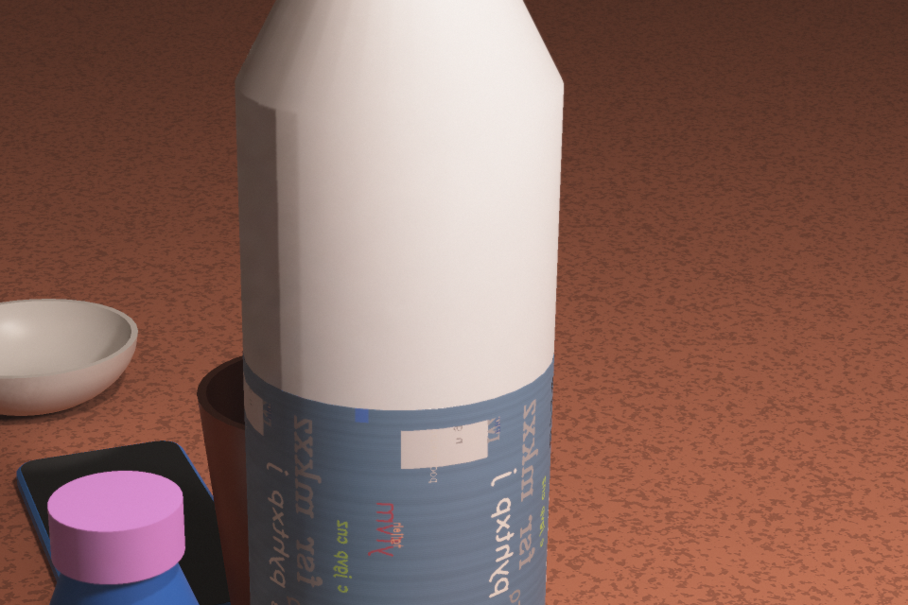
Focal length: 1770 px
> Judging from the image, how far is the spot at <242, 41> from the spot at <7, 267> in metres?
0.616 m
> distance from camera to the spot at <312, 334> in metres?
0.460 m
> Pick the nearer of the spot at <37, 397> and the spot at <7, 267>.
the spot at <37, 397>
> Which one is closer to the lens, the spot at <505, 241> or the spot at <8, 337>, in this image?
the spot at <505, 241>
